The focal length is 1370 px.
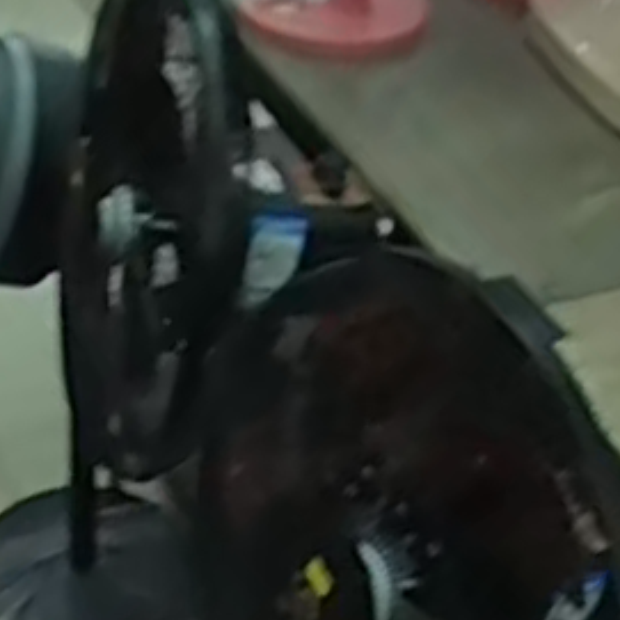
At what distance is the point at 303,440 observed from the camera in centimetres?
86.1

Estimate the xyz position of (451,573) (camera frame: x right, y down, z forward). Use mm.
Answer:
(83, 154, 807)

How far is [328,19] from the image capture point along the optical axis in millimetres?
1413

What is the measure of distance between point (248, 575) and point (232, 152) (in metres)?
0.349

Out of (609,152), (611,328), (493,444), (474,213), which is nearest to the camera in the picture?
(493,444)

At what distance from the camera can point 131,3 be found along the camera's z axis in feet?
3.864

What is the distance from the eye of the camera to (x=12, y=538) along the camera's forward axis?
2.006 meters

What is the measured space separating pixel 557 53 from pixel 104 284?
531 millimetres

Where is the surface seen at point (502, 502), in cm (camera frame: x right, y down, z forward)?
(11.0, 11.1, 79.5)

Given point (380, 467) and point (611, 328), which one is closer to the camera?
point (380, 467)

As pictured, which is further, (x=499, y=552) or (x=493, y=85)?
(x=493, y=85)

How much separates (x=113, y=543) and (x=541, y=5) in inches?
43.99

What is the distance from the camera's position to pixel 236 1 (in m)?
1.424

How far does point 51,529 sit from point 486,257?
104.6cm

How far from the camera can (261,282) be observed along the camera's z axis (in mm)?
1167

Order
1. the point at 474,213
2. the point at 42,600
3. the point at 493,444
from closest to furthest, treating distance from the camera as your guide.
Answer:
the point at 493,444
the point at 474,213
the point at 42,600

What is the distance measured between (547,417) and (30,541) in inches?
53.54

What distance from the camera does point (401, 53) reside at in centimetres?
137.9

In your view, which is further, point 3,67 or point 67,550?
point 67,550

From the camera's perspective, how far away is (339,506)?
2.804 ft

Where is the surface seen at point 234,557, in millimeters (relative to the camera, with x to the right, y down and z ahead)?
(-50, 163, 900)

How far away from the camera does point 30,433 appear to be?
2.212m

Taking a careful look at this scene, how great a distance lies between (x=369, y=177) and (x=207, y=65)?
11.79 inches
